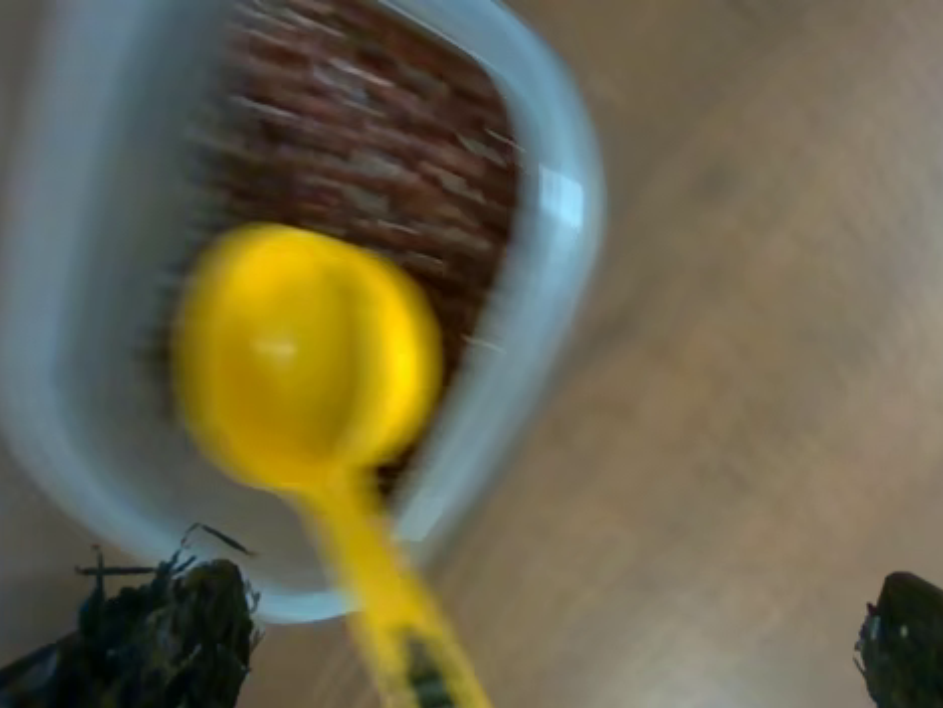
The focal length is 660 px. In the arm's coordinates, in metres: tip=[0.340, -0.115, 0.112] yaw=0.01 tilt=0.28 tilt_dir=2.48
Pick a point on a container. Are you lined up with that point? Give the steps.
Container: pixel (109, 455)
Spot straight below the gripper: (650, 378)
Offset right in the picture ≈ -0.141 m
Offset up in the picture ≈ -0.013 m
Picture right, in the arm's axes = (cos(yaw), sin(yaw)) = (cos(0.01), sin(0.01)) = (1.000, 0.010)
Picture up, in the arm's axes = (-sin(yaw), cos(yaw)) = (-0.010, 1.000)
Move = offset right × picture right + offset up × picture up = -0.141 × (1.000, 0.010) + (-0.013) × (-0.010, 1.000) = (-0.141, -0.014) m
New position = tip + move = (0.340, -0.115) + (-0.141, -0.014) = (0.199, -0.129) m
Length of the move = √((-0.141)² + (-0.014)²) = 0.142 m
Lined up (within 0.02 m)? 0.142 ≥ 0.02, so no
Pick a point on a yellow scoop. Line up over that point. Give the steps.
Yellow scoop: pixel (304, 342)
Spot straight below the gripper: (650, 378)
Offset right in the picture ≈ -0.083 m
Offset up in the picture ≈ 0.020 m
Picture right, in the arm's axes = (cos(yaw), sin(yaw)) = (cos(0.01), sin(0.01)) = (1.000, 0.010)
Picture up, in the arm's axes = (-sin(yaw), cos(yaw)) = (-0.010, 1.000)
Move = offset right × picture right + offset up × picture up = -0.083 × (1.000, 0.010) + 0.020 × (-0.010, 1.000) = (-0.083, 0.019) m
New position = tip + move = (0.340, -0.115) + (-0.083, 0.019) = (0.257, -0.096) m
Length of the move = √((-0.083)² + 0.019²) = 0.085 m
Lined up already (within 0.02 m)? 0.085 ≥ 0.02, so no
